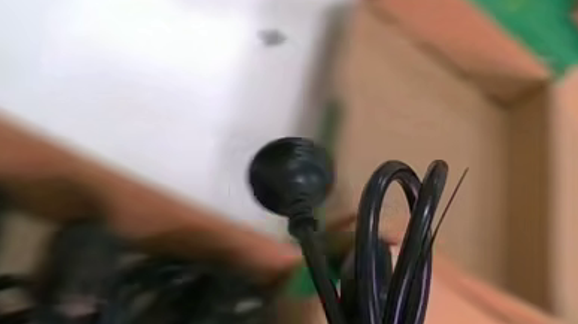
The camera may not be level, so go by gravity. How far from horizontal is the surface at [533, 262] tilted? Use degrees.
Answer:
82°
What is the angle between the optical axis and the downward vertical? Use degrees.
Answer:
40°
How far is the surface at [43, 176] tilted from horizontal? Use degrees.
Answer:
74°
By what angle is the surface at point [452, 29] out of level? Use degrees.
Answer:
81°
